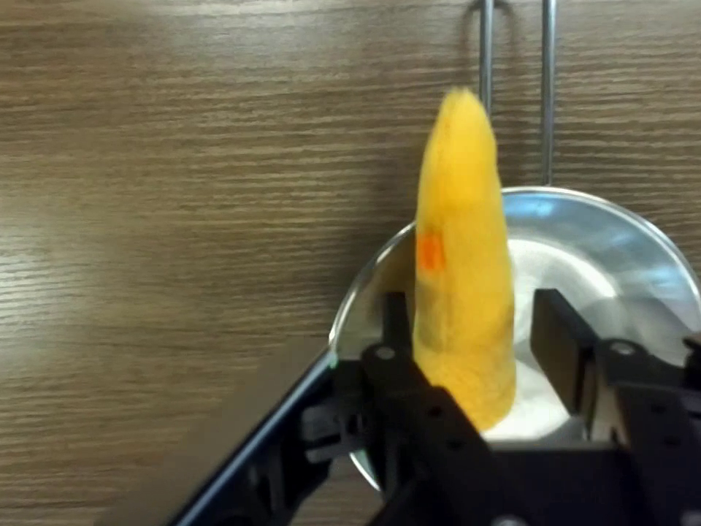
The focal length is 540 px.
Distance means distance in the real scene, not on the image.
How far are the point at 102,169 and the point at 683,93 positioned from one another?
0.212 metres

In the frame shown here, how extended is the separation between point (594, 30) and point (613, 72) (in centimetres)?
1.6

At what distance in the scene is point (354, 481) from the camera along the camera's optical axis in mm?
234

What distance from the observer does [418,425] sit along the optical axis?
9.2 centimetres

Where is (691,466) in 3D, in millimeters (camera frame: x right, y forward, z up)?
(50, 75, -30)

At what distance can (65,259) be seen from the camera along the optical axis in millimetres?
218

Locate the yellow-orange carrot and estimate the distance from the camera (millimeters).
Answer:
(463,218), 146 millimeters

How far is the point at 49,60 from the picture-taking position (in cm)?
19.7

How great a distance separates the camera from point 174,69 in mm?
194

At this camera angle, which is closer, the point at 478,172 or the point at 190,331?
the point at 478,172

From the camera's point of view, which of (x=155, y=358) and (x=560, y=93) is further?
(x=155, y=358)

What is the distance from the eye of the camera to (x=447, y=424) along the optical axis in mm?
91

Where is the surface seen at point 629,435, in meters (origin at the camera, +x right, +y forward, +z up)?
(0.045, 0.084, -0.028)

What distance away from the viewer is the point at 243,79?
0.632 feet

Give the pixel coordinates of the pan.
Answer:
(612, 208)

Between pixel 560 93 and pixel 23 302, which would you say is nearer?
pixel 560 93

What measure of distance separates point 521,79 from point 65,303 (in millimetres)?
195

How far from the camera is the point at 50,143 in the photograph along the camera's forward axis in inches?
8.09
